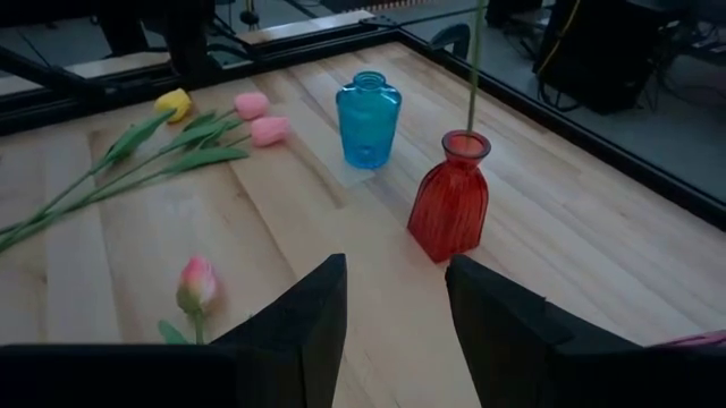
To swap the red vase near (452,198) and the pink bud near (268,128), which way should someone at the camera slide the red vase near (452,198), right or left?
Left
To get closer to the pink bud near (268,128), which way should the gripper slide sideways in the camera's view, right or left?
Left
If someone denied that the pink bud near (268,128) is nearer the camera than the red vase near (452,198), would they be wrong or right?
Right
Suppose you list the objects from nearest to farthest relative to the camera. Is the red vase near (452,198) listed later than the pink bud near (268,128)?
No
